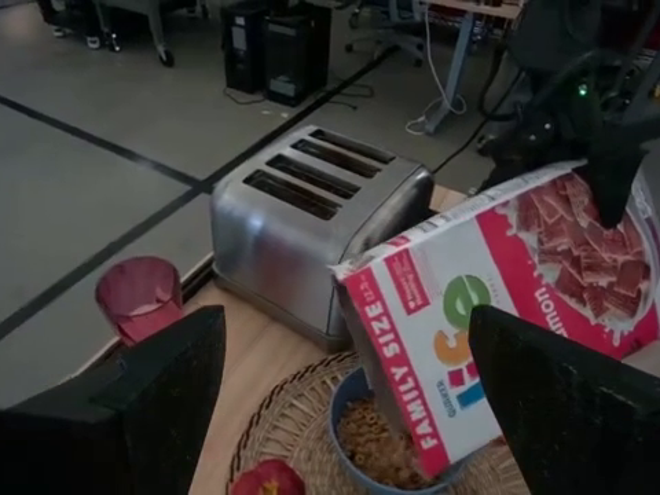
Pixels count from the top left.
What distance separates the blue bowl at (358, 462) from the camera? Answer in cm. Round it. approximately 47 centimetres
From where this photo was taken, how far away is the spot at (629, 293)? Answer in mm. approximately 439 millimetres
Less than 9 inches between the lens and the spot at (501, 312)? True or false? true
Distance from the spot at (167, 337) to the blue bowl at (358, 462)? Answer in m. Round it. approximately 0.44 metres
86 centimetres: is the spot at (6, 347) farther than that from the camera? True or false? true
